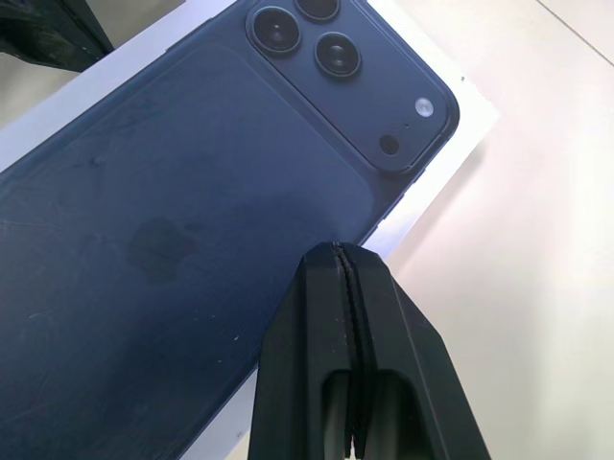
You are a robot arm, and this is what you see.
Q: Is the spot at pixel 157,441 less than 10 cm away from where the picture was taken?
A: Yes
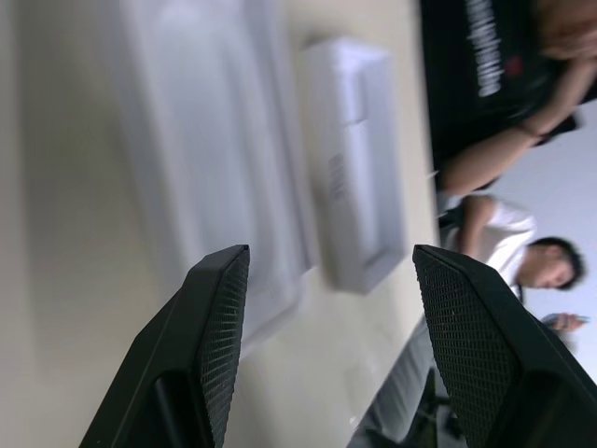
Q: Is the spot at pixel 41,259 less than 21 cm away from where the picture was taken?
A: Yes
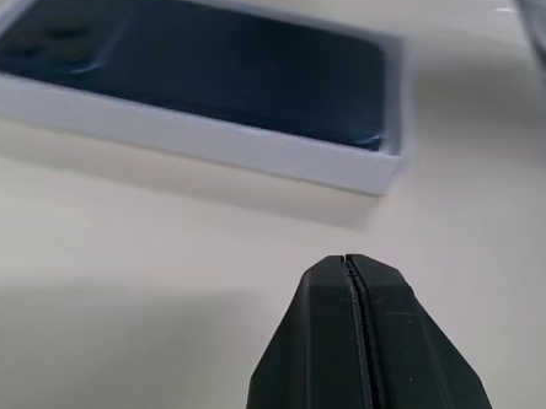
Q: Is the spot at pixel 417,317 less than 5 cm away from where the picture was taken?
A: No
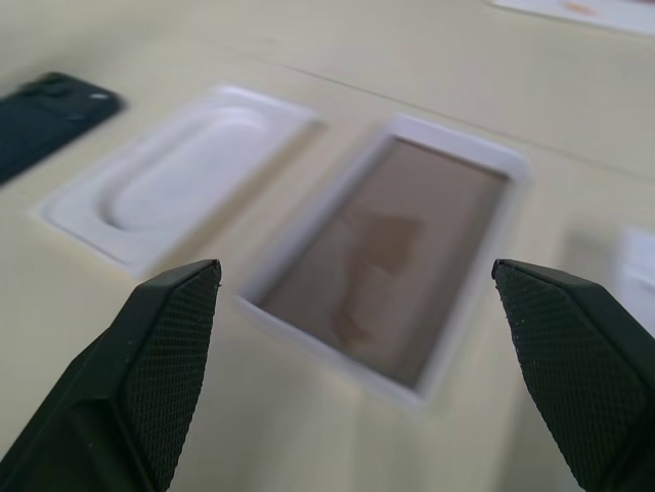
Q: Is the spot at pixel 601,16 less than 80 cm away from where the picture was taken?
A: Yes
